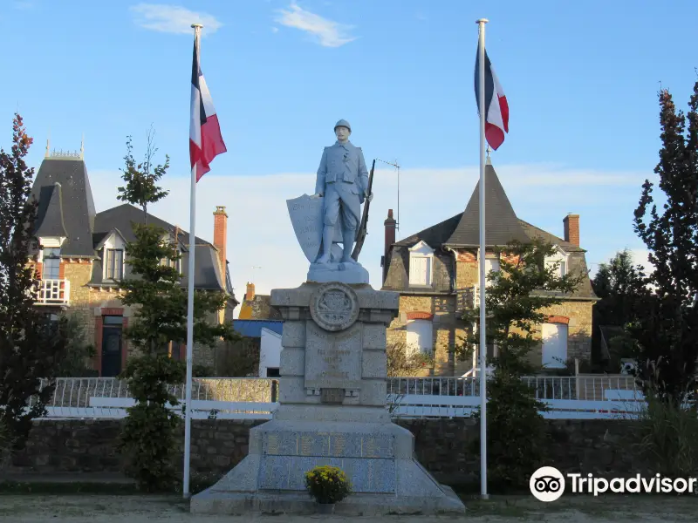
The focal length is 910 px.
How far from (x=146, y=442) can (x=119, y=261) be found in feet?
65.0

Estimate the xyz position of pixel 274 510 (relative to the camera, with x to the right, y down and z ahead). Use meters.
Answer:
(-0.90, 3.01, 11.03)

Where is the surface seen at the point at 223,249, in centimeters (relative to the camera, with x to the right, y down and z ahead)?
(-508, -48, 3704)

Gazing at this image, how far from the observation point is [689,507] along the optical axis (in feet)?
38.1

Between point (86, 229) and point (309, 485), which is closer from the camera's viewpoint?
point (309, 485)

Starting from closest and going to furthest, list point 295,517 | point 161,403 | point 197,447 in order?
1. point 295,517
2. point 161,403
3. point 197,447

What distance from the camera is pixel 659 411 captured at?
12.5 meters

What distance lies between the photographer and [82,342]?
31969mm

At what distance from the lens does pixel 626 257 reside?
4178cm

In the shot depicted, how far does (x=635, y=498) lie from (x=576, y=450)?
4.97m

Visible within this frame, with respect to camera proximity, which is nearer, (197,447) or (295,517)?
(295,517)

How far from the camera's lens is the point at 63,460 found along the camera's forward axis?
17.8 m

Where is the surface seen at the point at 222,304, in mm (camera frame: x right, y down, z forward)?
(-2244, 769, 16245)

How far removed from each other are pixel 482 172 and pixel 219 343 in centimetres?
2419

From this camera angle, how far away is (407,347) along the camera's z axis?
32.4m

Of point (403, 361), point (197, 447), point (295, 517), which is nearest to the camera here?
point (295, 517)

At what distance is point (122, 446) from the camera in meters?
14.7

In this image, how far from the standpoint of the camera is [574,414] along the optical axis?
18471 mm

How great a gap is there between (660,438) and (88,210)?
2648cm

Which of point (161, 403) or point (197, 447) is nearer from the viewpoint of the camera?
point (161, 403)

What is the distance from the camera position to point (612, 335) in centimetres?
3508

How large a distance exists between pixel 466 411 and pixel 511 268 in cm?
389

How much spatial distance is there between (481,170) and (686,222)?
13.1 ft
